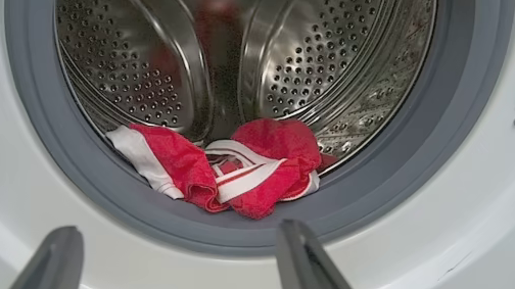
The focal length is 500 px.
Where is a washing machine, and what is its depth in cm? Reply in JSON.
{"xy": [382, 1], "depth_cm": 59.6}
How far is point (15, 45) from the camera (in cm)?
29.6
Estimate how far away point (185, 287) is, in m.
0.397
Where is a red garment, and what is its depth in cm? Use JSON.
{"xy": [250, 173], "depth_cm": 40.7}
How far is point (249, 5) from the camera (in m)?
0.605
